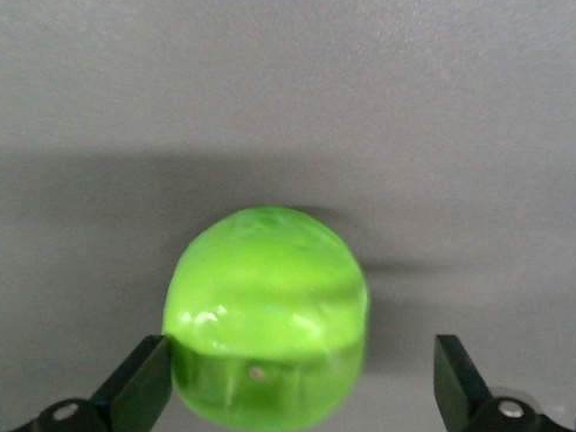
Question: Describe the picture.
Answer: A glossy green, apple-like object sits on a plain grey surface between two black gripper fingers.

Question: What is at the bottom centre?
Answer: It is a shiny, bright green, rounded object that looks like an apple.

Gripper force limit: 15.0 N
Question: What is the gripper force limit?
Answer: The gripper force limit is 15.0 N.

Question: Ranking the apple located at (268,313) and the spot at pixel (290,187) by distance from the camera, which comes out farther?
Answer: The spot at pixel (290,187).

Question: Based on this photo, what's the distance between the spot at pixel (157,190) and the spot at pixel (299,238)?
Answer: About 7.9 cm.

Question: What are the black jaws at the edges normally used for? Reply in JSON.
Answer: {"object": "gripper jaws", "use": "grasping and holding objects"}

